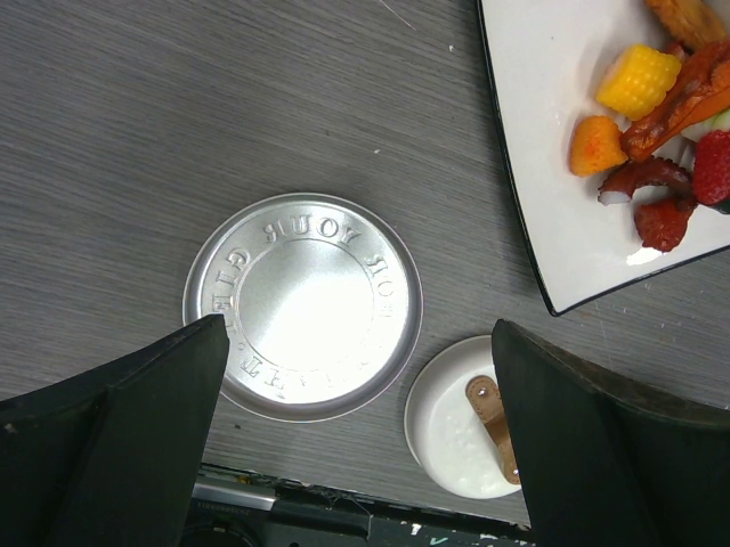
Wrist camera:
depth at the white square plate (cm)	25.4
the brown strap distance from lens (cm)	27.3
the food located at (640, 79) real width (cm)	3.2
